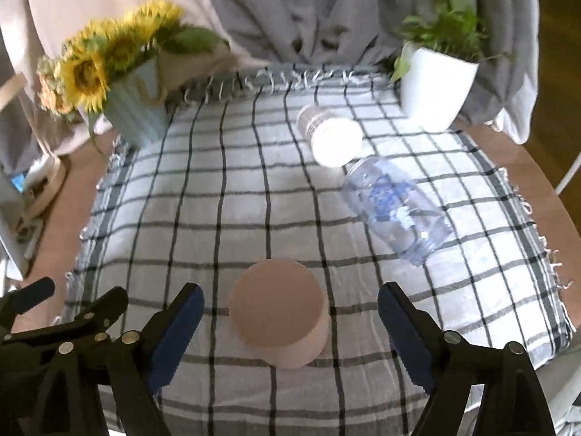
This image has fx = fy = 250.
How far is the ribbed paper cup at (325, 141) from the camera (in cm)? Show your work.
True size ≈ 6.9 cm
Edges: (316, 162), (337, 114)
Size in pixels = √((337 − 316)² + (162 − 114)²) = 52 px
Distance = focal length × true size ÷ size in pixels = 250 × 6.9 ÷ 52 = 33.2 cm
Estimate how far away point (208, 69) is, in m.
0.460
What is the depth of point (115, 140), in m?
0.457
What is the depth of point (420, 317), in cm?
8.0
